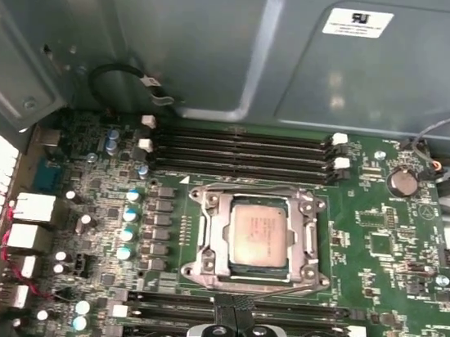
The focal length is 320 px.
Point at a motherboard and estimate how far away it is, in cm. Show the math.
Pixel: (317, 223)
Endpoints: (51, 238), (443, 238)
Apparent span = 443 − 51 = 392 px
True span ≈ 28.8 cm
Distance = focal length × true span / apparent span = 320 × 28.8 / 392 = 23.5 cm
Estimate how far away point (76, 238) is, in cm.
22.7
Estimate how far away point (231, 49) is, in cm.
19.5
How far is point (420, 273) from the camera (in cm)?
22.0
